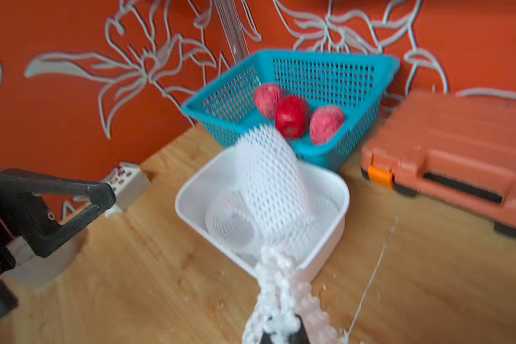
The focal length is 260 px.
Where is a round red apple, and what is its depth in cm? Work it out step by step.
Position in the image: (328, 118)
Edges: (311, 139), (337, 107)
Apparent size = √((337 - 311)² + (139 - 107)²) = 41 px
Real size ≈ 6.9 cm
Distance = focal length · real size / apparent size = 260 · 6.9 / 41 = 43.8 cm
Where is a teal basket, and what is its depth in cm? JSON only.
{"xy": [346, 80], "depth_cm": 53.7}
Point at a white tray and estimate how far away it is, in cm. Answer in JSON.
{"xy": [213, 180], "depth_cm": 44.9}
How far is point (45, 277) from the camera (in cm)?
43.3
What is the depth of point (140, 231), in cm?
47.0
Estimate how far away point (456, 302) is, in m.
0.283
